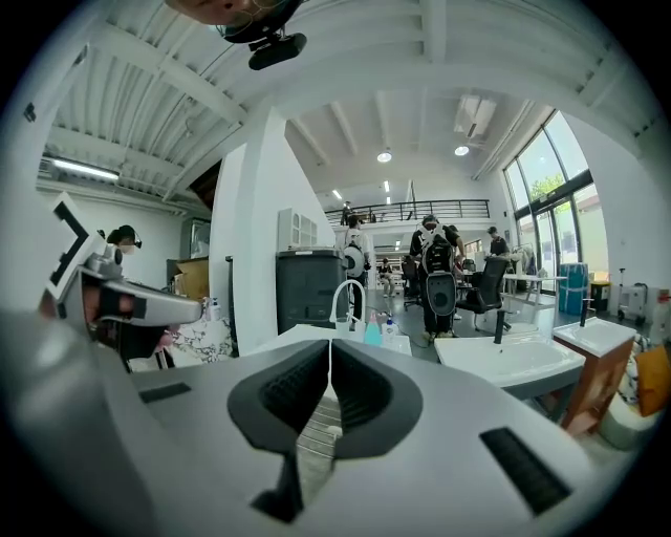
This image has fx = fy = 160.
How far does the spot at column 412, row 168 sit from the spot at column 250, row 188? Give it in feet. 20.4 feet
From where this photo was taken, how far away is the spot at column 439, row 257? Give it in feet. 5.1 feet
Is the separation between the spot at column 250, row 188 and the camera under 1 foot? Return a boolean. false
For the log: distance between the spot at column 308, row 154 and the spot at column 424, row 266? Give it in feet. 19.4 feet
